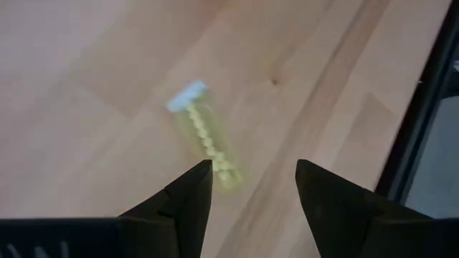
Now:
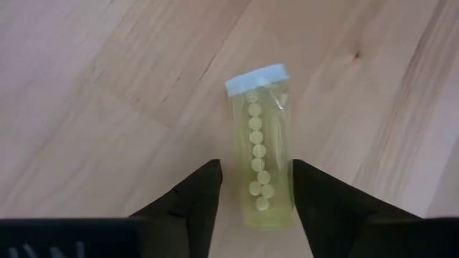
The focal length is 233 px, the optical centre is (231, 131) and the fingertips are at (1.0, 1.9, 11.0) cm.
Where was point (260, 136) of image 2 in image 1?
[205, 132]
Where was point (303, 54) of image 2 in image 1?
[234, 78]
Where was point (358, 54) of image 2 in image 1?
[275, 82]
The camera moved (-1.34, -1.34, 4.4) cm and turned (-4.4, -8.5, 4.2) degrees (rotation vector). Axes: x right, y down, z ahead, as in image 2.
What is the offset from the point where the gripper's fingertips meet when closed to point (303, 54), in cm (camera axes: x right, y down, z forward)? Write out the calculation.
In image 1: (234, 78)
Lens distortion: small
Without the rotation = (234, 78) rotated by (4.4, 8.5, -4.2) degrees = (265, 57)
Disparity in x = 265 - 303 = -38 px
Pixels from centre = 265 - 231 = 34 px
Depth = (focal length * move right - pixels from centre * move ahead) / disparity = (233 * (-1.34) - 34 * 4.4) / (-38) = (-312.22 - 149.6) / (-38) = -461.82 / (-38) = 12.2 cm
Right of the camera = (x - centre x) * depth / focal length = (303 - 231) * 12.2 / 233 = 3.8 cm
Down from the camera = (y - centre y) * depth / focal length = (54 - 131) * 12.2 / 233 = -4.0 cm
From the fingertips = (right, down, depth) - fingertips = (3.8, -4.0, 12.2) - (1.0, 1.9, 11.0) = (2.8, -5.9, 1.2) cm
Would the fingertips close on that exact spot? no
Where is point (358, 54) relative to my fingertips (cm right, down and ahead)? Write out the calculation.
In image 1: (275, 82)
Lens distortion: small
Without the rotation = (275, 82) rotated by (4.4, 8.5, -4.2) degrees = (309, 56)
Disparity in x = 309 - 358 = -49 px
Pixels from centre = 309 - 231 = 78 px
Depth = (focal length * move right - pixels from centre * move ahead) / disparity = (233 * (-1.34) - 78 * 4.4) / (-49) = (-312.22 - 343.2) / (-49) = -655.42 / (-49) = 13.4 cm
Right of the camera = (x - centre x) * depth / focal length = (358 - 231) * 13.4 / 233 = 7.3 cm
Down from the camera = (y - centre y) * depth / focal length = (54 - 131) * 13.4 / 233 = -4.4 cm
From the fingertips = (right, down, depth) - fingertips = (7.3, -4.4, 13.4) - (1.0, 1.9, 11.0) = (6.3, -6.3, 2.4) cm
Would the fingertips close on that exact spot? no
